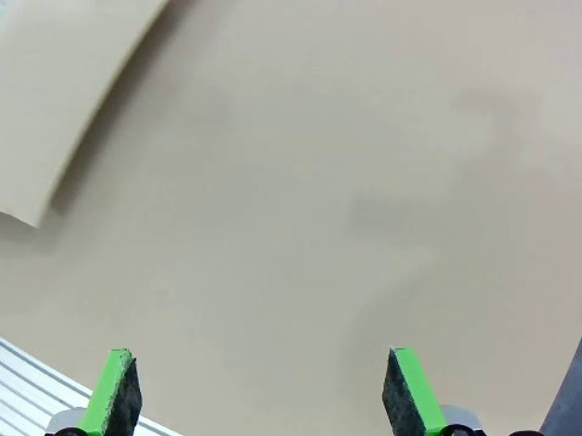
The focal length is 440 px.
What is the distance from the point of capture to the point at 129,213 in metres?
0.385

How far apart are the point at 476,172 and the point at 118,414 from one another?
0.356m

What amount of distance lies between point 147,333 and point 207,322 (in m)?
0.058

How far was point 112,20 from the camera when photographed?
1.106 feet

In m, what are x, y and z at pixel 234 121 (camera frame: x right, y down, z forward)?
(-0.050, -0.087, 0.386)

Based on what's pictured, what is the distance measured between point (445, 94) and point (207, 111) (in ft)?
0.714

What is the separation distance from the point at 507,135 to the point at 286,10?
23.9 cm

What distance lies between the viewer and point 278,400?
373 mm

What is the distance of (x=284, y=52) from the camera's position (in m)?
0.389

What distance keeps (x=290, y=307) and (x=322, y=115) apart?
0.561 ft

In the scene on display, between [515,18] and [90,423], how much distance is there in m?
0.483

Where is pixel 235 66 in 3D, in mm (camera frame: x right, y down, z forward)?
(-51, -140, 389)

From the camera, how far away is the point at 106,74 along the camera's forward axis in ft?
1.122

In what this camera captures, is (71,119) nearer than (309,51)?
Yes

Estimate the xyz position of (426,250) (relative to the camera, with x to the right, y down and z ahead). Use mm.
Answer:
(119, 27, 376)

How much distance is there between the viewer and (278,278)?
0.378 meters

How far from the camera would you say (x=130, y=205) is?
385 millimetres

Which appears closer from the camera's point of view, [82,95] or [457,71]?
[82,95]

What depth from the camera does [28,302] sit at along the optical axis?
1.264 feet

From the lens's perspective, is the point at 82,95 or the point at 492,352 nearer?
the point at 82,95

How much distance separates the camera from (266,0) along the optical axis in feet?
1.287
